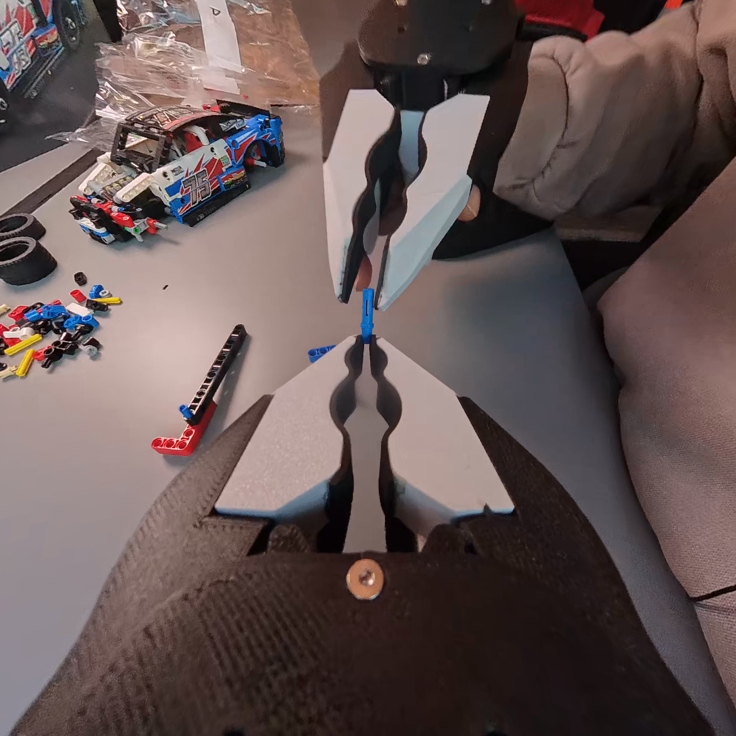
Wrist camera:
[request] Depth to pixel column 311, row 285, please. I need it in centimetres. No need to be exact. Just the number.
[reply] 28
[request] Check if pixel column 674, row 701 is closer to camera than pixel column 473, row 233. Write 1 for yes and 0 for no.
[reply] 1
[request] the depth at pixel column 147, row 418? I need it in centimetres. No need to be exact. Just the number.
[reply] 21
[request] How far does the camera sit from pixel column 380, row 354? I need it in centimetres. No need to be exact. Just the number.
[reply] 12
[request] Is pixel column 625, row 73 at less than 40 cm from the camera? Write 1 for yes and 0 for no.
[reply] 1
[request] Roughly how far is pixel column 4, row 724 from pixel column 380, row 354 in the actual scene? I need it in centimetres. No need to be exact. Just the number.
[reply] 22
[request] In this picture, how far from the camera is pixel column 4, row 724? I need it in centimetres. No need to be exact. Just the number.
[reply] 13
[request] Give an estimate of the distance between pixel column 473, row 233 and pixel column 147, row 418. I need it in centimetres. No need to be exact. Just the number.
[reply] 31
